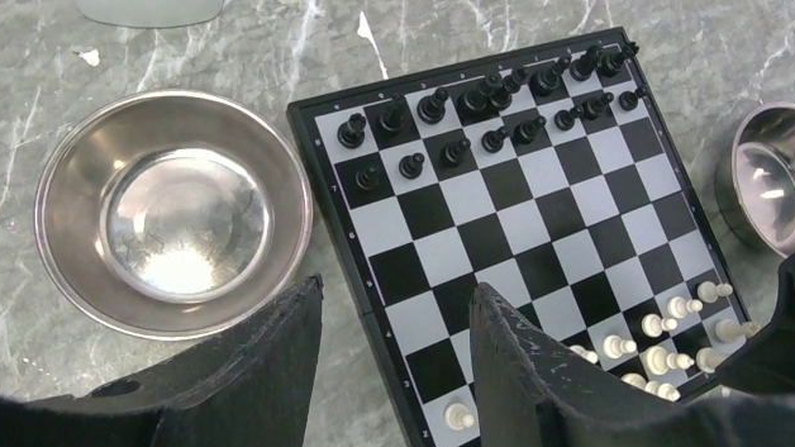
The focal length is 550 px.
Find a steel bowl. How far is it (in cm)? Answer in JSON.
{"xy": [175, 194], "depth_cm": 32.8}
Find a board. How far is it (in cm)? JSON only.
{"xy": [562, 217], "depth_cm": 38.7}
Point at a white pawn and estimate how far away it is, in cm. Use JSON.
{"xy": [618, 346], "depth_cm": 37.2}
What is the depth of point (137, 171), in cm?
32.1
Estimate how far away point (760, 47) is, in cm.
51.0
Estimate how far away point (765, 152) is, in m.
0.478
